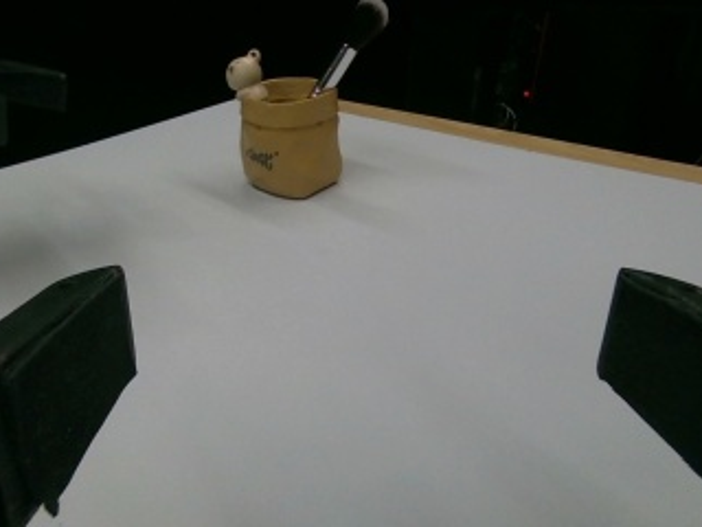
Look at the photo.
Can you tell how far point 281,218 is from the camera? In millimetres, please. roughly 349 millimetres
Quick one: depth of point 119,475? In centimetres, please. roughly 18.0 centimetres
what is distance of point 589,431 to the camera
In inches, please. roughly 7.5 inches
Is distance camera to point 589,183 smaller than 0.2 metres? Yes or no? no
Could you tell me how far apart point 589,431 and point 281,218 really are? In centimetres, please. roughly 23.5 centimetres
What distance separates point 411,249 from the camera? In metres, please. roughly 0.309 metres
